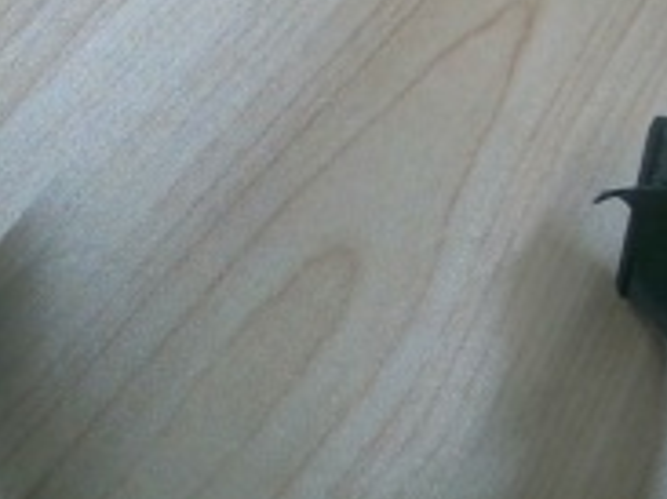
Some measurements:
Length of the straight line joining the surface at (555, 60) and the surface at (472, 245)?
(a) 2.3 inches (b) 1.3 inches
(b) 1.3 inches
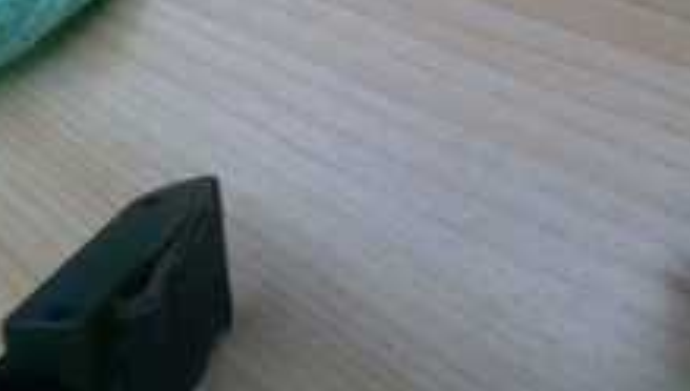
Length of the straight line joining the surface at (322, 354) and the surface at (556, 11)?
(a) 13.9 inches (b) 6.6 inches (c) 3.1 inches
(c) 3.1 inches
